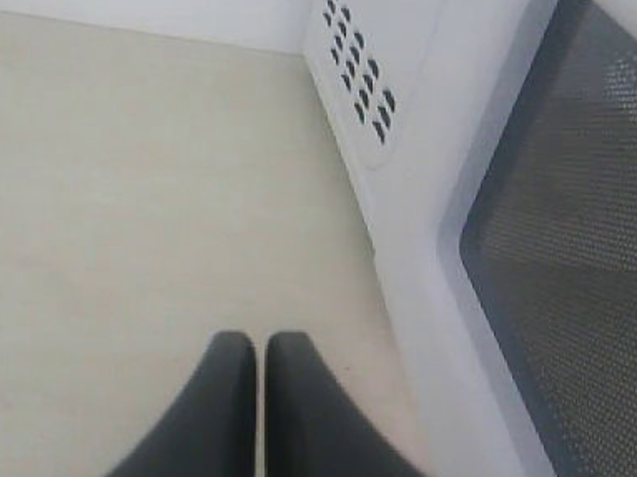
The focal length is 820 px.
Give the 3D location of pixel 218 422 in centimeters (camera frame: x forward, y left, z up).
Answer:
(8.8, 1.1, -2.0)

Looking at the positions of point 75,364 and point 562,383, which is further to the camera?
point 75,364

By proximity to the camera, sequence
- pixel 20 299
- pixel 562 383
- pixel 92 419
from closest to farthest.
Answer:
pixel 562 383 → pixel 92 419 → pixel 20 299

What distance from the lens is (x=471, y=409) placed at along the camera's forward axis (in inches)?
12.85

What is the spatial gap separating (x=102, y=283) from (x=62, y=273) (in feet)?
0.067

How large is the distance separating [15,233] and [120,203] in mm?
63

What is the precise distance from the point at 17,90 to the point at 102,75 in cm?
6.6

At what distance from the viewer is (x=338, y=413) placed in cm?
9.1

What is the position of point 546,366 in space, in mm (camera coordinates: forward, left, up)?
(286, -77, -43)

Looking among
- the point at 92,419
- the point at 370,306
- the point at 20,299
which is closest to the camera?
the point at 92,419

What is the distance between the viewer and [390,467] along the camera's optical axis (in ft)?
0.263

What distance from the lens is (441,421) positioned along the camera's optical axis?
1.183 feet

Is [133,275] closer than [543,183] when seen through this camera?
No

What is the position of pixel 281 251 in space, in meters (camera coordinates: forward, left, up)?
(0.457, 0.021, -0.007)

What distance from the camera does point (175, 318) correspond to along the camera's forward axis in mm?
395

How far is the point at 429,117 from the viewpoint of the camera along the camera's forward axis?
1.285ft

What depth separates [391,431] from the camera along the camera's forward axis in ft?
1.209

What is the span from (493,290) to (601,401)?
8.0 cm

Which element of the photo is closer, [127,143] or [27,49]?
[127,143]

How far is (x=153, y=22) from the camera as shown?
0.637 meters

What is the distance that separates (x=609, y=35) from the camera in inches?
10.27

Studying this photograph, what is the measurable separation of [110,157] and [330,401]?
42.7 centimetres

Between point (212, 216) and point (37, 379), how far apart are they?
15.5cm
